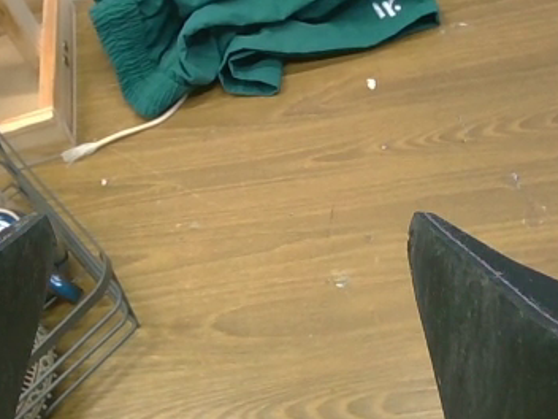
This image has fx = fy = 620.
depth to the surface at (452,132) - 53.5 centimetres
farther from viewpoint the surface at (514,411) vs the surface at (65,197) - The surface at (65,197)
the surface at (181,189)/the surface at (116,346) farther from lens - The surface at (181,189)
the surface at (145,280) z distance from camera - 51.4 centimetres
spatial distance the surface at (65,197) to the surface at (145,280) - 12.9 centimetres
